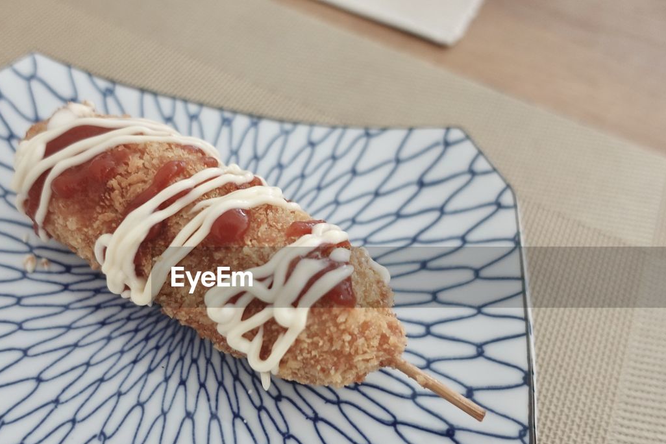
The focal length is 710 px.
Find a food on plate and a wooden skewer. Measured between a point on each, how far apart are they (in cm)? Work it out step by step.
Food on plate: pixel (212, 236), depth ≈ 21.1 cm
Wooden skewer: pixel (441, 389), depth ≈ 20.5 cm
Gap in the image plane ≈ 8.0 cm
Depth gap = 21.1 - 20.5 = 0.6 cm
Distance = √(gap in the image plane² + depth gap²) = √(8.0² + 0.6²) = 8.0 cm
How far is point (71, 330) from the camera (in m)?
0.233
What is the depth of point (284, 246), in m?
0.208
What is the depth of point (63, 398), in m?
0.215
